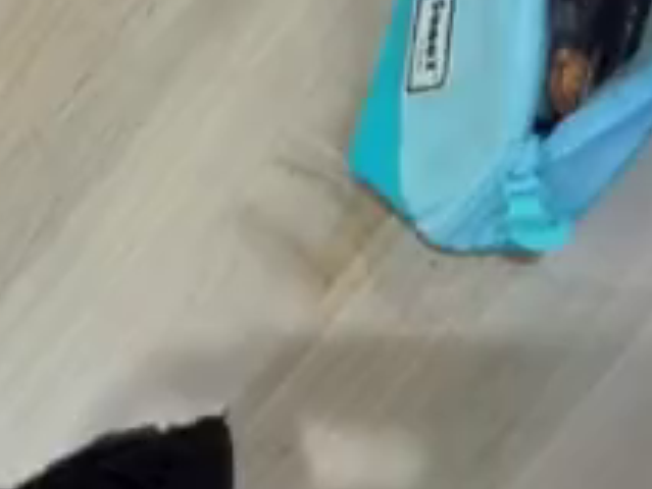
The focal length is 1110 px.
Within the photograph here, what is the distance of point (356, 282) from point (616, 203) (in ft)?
0.302

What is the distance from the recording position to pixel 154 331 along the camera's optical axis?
15.62 inches

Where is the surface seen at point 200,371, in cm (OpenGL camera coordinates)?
(-4.5, -4.5, -39.3)

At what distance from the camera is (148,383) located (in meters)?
0.394

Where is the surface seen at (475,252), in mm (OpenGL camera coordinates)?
(51, -3, -394)

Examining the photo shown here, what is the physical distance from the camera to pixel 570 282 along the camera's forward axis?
15.35 inches

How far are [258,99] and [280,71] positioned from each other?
12mm

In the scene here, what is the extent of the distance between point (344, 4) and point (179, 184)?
0.285 ft

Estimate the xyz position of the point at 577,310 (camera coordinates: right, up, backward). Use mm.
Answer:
(85, -23, -388)

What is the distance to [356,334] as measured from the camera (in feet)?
1.285

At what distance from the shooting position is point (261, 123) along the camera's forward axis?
0.406 metres

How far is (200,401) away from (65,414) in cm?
5.0

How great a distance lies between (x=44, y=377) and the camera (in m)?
0.397

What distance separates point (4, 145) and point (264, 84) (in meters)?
0.099

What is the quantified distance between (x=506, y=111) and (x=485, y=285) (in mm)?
89

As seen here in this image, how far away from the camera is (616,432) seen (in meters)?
0.381

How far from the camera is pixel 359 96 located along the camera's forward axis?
405 millimetres

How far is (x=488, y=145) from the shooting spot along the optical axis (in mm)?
325
